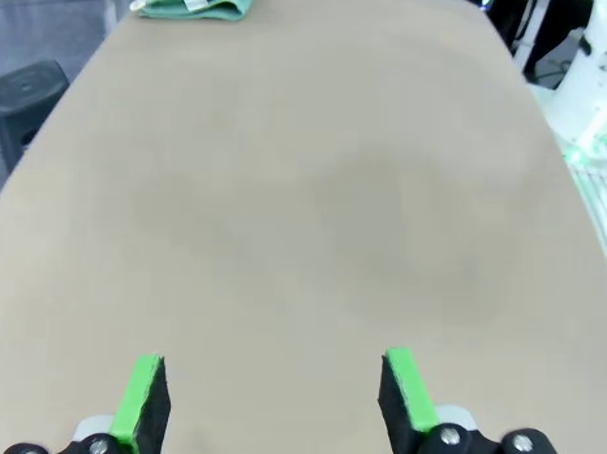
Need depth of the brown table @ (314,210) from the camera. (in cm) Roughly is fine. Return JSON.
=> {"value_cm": 41}
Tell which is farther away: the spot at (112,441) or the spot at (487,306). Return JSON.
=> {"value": "spot at (487,306)"}
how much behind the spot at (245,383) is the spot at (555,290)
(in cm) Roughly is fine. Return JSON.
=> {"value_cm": 8}
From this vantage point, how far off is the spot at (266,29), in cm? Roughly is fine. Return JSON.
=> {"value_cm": 62}
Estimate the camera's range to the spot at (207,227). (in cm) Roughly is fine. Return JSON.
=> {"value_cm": 38}
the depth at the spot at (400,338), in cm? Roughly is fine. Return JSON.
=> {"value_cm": 34}
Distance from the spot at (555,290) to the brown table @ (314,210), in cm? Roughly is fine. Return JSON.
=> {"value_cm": 23}
